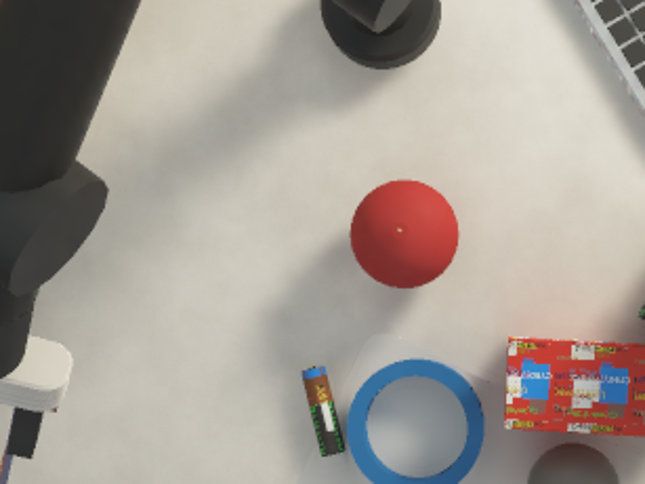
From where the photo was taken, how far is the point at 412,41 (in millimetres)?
945

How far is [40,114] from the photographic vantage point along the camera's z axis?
0.55m

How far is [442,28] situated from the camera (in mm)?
977

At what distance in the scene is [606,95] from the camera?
3.136 ft

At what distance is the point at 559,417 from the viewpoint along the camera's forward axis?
2.849ft

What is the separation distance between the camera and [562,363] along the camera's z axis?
2.856 ft
